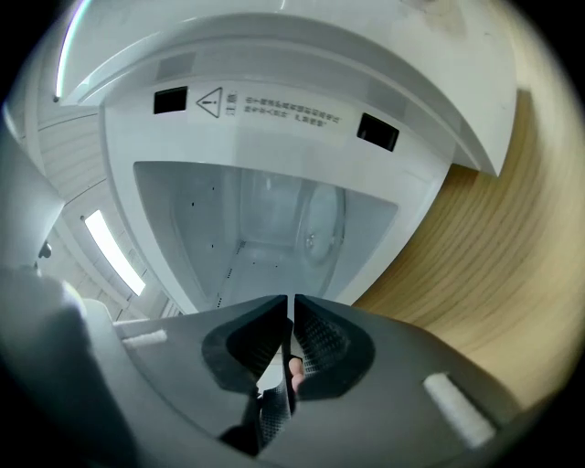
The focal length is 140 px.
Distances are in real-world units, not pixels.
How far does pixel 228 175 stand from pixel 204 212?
0.352ft

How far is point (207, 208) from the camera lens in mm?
213

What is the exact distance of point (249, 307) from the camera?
8.0 cm

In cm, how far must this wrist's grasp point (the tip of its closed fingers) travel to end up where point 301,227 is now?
28.3

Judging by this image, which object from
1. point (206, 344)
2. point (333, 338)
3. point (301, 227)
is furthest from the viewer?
point (301, 227)

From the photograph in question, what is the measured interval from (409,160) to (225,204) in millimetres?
309

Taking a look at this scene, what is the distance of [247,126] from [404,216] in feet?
0.344

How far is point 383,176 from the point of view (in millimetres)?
64

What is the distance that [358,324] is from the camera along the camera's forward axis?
0.061 m

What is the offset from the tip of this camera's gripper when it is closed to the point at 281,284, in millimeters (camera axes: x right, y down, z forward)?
(-22, 86, 238)

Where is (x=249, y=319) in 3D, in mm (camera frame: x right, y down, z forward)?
(-24, 49, 67)

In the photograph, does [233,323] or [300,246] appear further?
[300,246]

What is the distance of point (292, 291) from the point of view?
0.334 m

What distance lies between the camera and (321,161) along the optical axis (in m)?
0.060

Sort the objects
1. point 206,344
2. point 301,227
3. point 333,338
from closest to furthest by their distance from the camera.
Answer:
1. point 206,344
2. point 333,338
3. point 301,227

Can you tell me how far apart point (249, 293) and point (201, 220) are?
0.669ft

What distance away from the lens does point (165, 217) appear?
101 millimetres

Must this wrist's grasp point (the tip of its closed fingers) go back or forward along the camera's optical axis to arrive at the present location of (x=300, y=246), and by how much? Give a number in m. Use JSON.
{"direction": "forward", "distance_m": 0.284}

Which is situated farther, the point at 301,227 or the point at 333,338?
the point at 301,227

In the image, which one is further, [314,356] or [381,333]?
[314,356]

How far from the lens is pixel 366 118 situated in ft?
0.158

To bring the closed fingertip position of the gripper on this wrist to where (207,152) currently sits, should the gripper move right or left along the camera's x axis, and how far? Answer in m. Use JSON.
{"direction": "left", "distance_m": 0.034}

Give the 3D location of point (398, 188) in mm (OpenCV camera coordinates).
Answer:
(61, -25, 67)

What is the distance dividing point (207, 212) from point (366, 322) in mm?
252

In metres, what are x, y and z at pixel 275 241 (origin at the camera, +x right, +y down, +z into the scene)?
(-0.054, 0.032, 0.427)

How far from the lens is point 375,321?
0.203ft

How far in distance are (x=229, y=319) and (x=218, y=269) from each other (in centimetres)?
24.6
